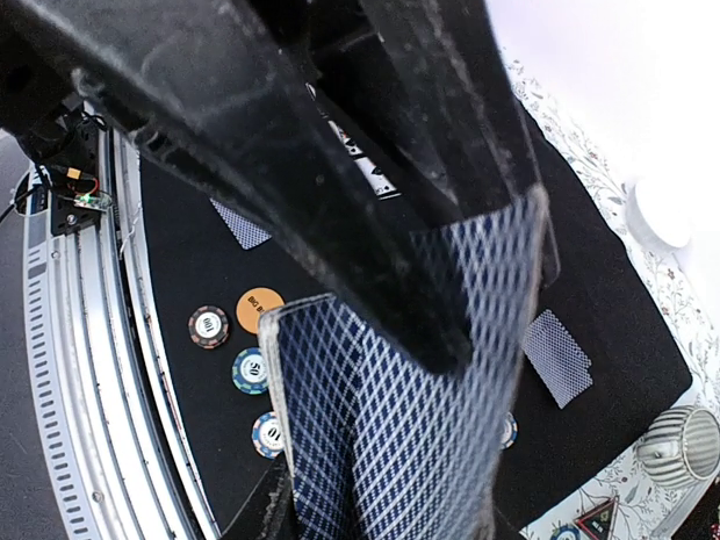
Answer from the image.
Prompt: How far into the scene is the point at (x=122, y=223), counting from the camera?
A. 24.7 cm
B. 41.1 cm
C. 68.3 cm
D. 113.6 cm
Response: B

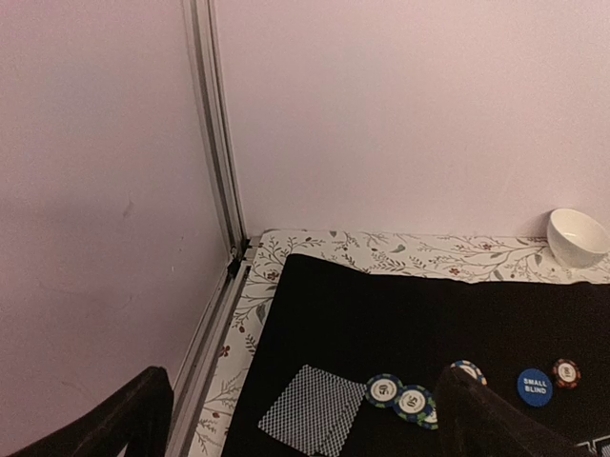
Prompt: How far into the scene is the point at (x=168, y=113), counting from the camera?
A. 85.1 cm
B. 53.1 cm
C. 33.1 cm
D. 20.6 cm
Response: C

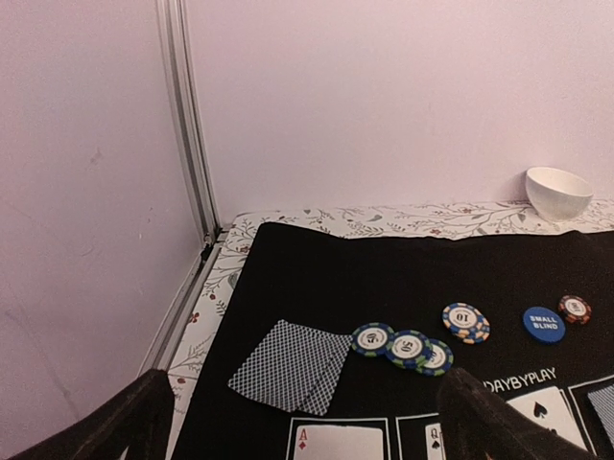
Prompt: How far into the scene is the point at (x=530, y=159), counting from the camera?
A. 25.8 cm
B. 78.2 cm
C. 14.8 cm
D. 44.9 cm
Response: D

